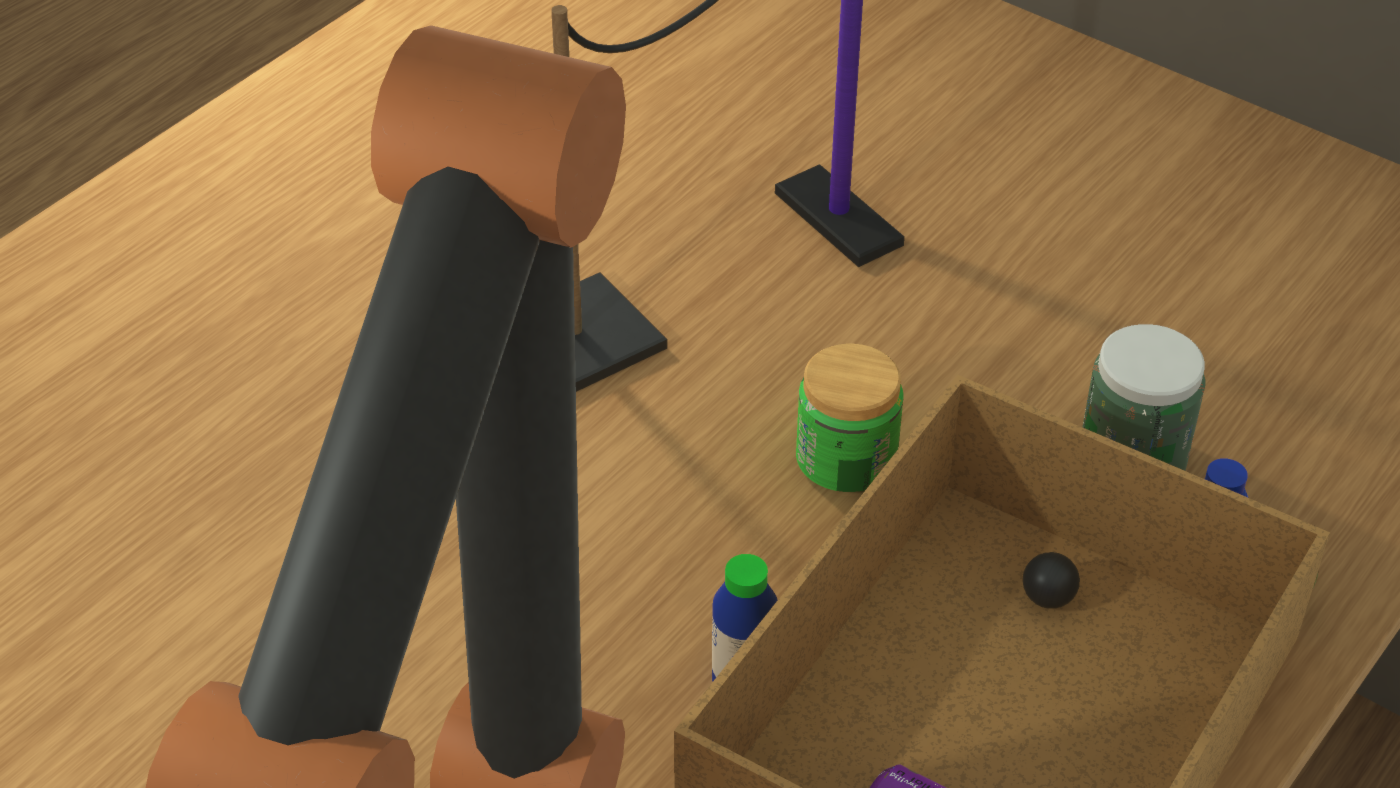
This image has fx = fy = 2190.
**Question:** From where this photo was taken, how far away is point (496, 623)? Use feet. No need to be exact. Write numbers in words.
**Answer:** four feet

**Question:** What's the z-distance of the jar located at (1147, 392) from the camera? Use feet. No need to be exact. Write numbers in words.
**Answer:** six feet

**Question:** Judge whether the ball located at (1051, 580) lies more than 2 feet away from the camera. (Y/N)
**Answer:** Y

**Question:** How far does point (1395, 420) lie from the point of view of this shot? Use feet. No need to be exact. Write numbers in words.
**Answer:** six feet

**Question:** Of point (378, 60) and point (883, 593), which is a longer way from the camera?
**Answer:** point (378, 60)

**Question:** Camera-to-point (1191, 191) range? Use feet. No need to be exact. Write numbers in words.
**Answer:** seven feet

